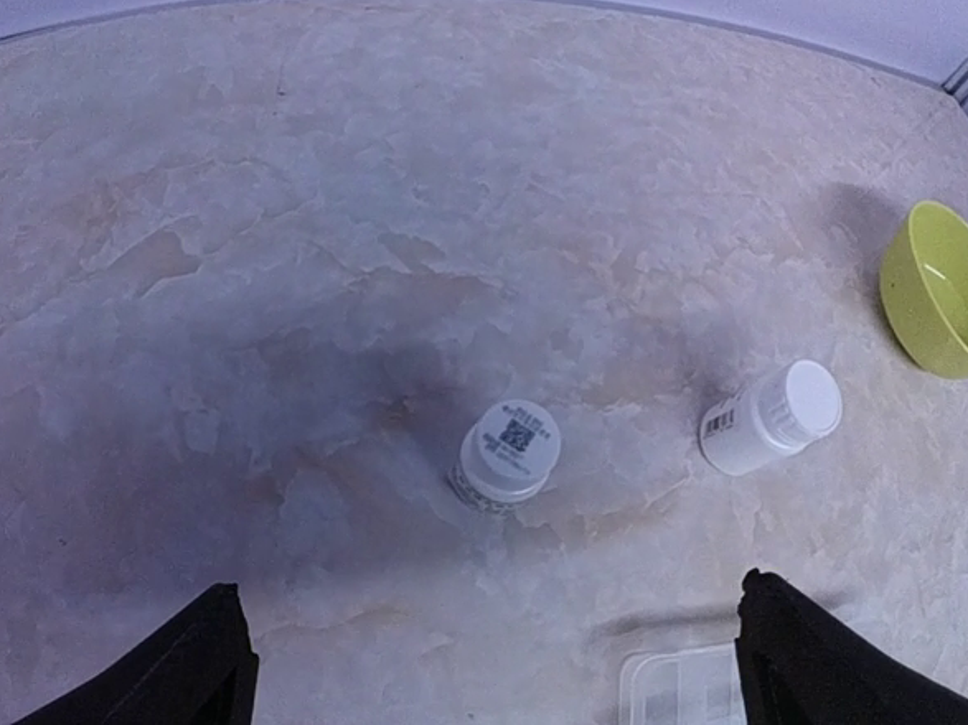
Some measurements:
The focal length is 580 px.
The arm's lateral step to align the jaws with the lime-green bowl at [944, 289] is 301 millimetres to the right.
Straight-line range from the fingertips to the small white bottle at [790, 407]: 138 millimetres.
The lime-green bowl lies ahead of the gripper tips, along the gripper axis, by 218 millimetres.
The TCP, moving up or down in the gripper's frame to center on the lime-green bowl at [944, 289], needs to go 20 millimetres down.
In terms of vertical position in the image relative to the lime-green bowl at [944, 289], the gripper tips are further down.
